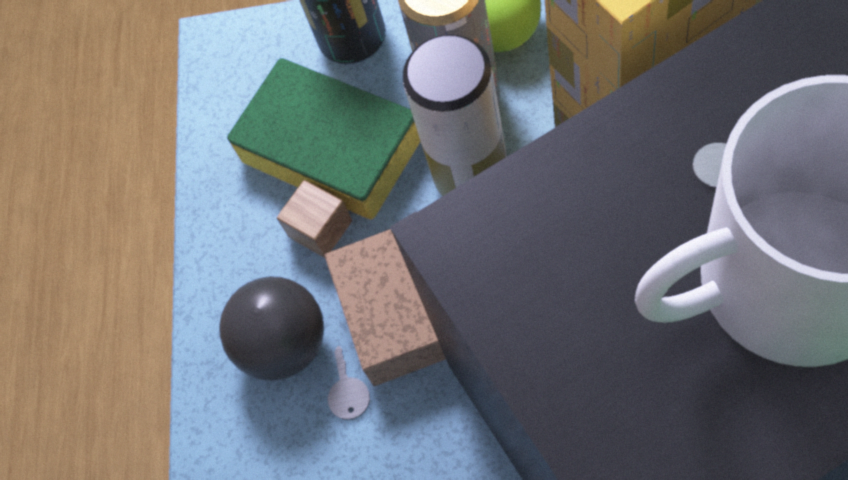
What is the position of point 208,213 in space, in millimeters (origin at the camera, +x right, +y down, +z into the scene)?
(-154, -19, 770)

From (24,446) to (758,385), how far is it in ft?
5.014

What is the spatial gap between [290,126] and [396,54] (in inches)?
4.26

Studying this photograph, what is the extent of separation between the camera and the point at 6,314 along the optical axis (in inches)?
72.27

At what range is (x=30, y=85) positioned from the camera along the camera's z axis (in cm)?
203.1

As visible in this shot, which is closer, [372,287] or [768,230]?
[768,230]

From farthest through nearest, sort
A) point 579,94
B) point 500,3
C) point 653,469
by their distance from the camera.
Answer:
point 500,3
point 579,94
point 653,469

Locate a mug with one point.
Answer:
(790, 216)

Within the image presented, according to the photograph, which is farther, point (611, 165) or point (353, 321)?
point (353, 321)

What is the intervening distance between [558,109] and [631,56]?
0.426 feet

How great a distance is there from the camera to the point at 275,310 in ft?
2.162

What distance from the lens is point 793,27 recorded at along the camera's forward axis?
51.3cm

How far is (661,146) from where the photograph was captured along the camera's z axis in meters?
0.498

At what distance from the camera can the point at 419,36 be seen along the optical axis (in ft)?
2.188

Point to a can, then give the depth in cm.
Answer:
(454, 108), 62.2 cm

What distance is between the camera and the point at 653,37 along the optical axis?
549mm

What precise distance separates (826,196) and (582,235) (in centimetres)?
10.7

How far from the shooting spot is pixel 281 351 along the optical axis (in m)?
0.660

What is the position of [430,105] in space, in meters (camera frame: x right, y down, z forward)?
(0.004, -0.078, 0.624)
